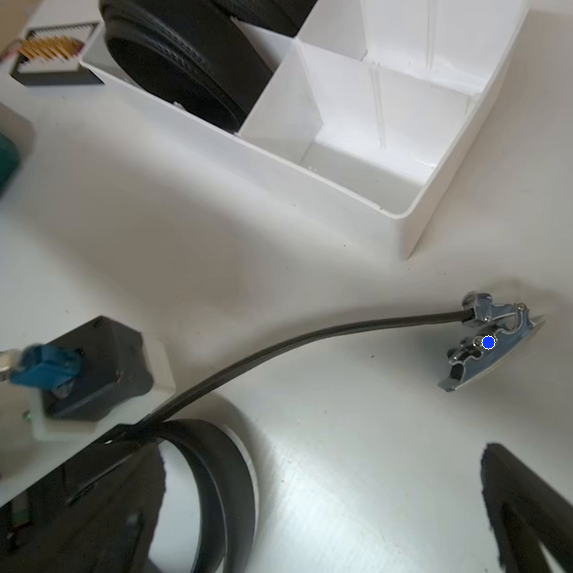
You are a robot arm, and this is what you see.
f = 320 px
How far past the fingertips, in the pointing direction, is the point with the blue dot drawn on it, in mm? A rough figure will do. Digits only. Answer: 113
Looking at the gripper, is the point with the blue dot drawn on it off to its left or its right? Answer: right
